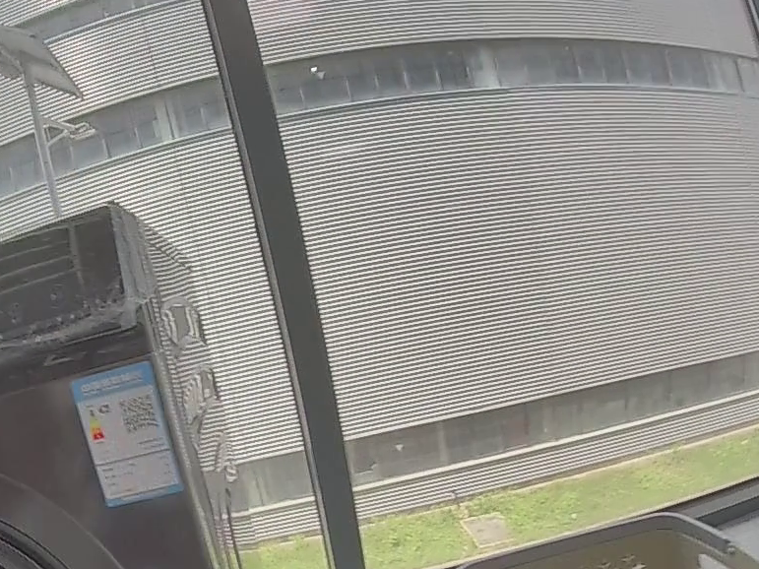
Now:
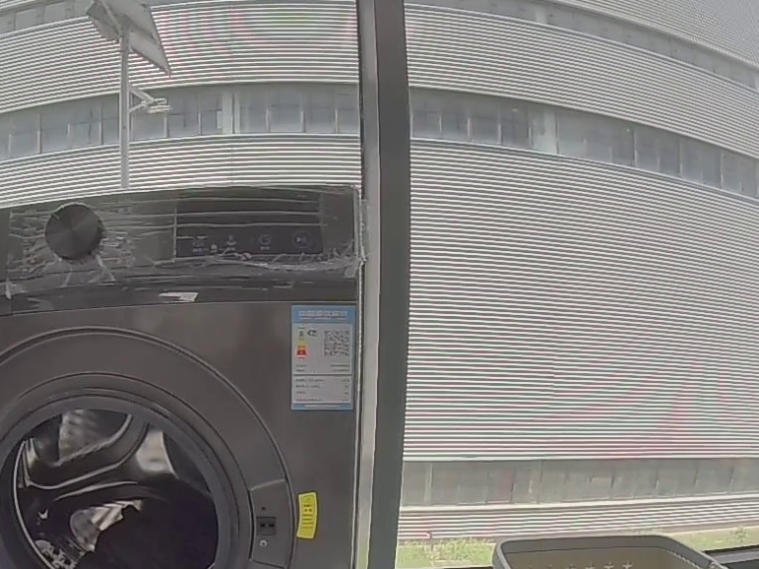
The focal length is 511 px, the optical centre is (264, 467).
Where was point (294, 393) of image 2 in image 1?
[105, 486]
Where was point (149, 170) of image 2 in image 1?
[14, 217]
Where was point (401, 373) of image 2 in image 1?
[324, 367]
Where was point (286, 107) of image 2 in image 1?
[142, 109]
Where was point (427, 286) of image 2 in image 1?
[341, 268]
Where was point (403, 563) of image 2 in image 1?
out of view
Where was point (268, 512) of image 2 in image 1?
out of view
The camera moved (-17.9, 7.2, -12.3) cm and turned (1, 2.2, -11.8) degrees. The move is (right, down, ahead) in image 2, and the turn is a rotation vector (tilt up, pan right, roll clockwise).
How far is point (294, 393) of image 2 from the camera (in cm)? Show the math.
Match in image 1: (105, 486)
Lens distortion: small
Corrected for the turn = (105, 486) rotated by (-1, -2.2, 11.8) degrees = (82, 460)
Parallax in x = 82 − 294 = -212 px
Pixels from centre = 82 − 264 = -182 px
Depth = (focal length × move right − pixels from centre × move ahead) ÷ parallax = (511 × (-17.9) − (-182) × (-12.3)) ÷ (-212) = (-9146.9 − 2238.6) ÷ (-212) = -11385.5 ÷ (-212) = 53.7 cm
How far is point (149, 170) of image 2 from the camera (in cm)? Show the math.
Match in image 1: (14, 217)
Lens distortion: too large to triangulate
Depth by eye ≈ 106.1 cm
